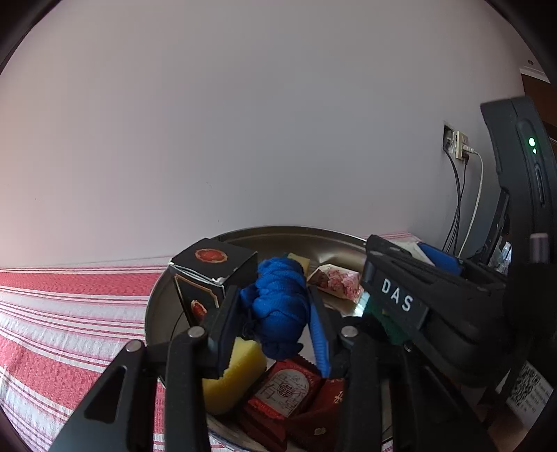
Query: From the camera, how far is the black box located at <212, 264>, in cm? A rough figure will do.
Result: Approximately 16 cm
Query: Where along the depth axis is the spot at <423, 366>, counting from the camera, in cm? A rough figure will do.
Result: Approximately 5 cm
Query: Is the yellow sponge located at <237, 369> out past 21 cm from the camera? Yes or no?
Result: No
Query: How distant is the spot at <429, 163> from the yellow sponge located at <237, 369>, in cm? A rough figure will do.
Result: Approximately 50 cm
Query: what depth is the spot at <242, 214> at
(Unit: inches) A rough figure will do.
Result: Approximately 11 in
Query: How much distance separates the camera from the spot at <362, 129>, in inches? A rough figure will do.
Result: Approximately 11 in
